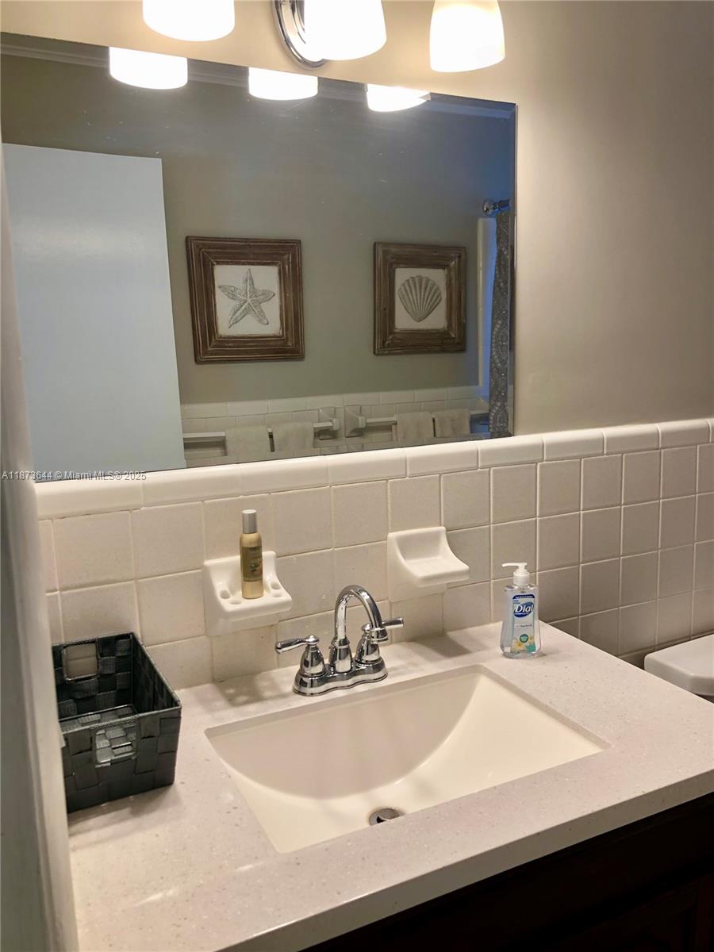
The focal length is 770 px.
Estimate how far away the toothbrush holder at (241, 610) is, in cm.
121.6
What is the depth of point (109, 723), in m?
0.988
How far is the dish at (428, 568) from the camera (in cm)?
135.3
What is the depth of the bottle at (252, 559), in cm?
121.9
